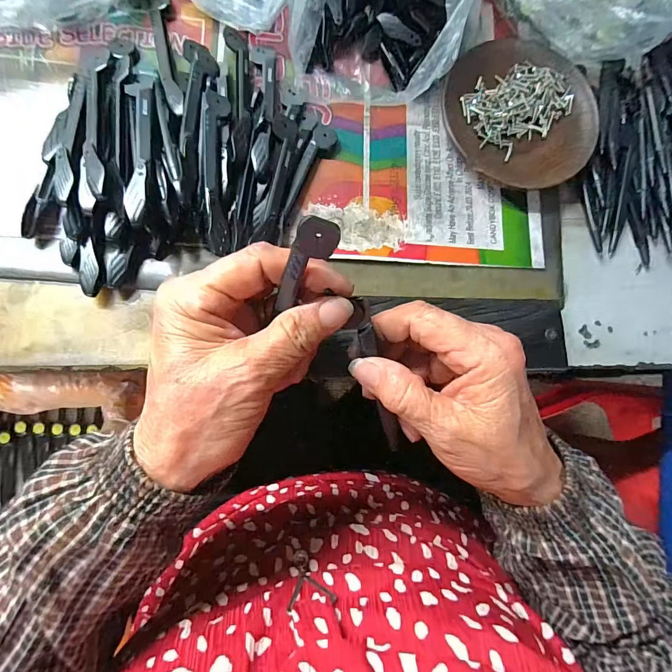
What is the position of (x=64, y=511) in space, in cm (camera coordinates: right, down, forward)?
(-11.3, 7.3, 15.8)

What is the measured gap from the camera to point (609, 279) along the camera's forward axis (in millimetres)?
285

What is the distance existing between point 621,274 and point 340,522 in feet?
0.937

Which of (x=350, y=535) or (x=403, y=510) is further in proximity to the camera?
(x=403, y=510)

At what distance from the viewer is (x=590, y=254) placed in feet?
0.929

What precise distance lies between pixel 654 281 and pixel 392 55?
0.260 meters

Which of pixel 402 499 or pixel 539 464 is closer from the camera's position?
pixel 539 464

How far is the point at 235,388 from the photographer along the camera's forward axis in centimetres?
15.5

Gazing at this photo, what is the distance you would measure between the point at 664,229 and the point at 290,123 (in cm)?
29.0

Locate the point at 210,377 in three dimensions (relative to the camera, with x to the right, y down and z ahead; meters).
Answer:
(-0.051, 0.017, 0.154)

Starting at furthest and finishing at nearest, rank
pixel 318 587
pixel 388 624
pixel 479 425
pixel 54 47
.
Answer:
pixel 54 47
pixel 318 587
pixel 388 624
pixel 479 425

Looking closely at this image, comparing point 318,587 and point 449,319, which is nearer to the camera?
point 449,319

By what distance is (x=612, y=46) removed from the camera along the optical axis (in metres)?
0.284

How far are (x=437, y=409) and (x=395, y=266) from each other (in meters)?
0.117

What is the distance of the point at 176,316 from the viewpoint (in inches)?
6.17

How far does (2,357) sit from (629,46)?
476 millimetres

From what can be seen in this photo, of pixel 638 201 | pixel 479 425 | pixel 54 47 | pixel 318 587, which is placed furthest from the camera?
pixel 638 201

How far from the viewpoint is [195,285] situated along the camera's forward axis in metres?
0.159

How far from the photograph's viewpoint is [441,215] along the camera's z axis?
0.272 metres

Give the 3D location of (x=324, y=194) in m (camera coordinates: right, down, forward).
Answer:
(-0.008, -0.097, 0.262)

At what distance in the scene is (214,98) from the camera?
9.39 inches

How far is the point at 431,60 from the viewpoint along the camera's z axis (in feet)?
0.854

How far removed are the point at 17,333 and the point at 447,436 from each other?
0.807 feet
